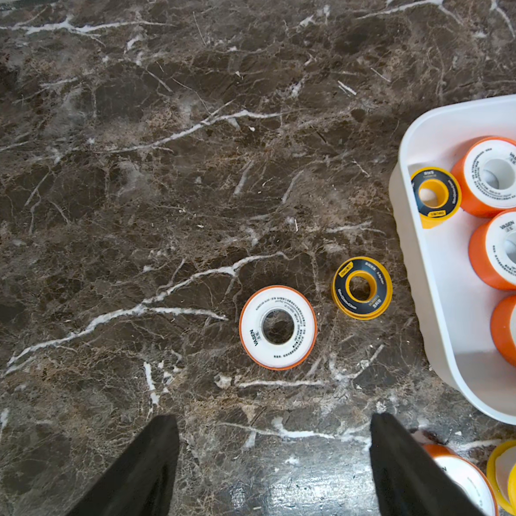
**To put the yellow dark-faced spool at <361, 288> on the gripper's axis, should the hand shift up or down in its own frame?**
Down

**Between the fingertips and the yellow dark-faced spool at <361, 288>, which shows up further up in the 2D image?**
The yellow dark-faced spool at <361, 288>

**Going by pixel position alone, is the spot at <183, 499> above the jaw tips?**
No

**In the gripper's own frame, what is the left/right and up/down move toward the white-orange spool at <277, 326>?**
0.6 centimeters to the right / 9.9 centimeters down

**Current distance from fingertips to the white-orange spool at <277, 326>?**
roughly 19.8 centimeters

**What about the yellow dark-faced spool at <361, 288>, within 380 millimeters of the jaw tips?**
Yes

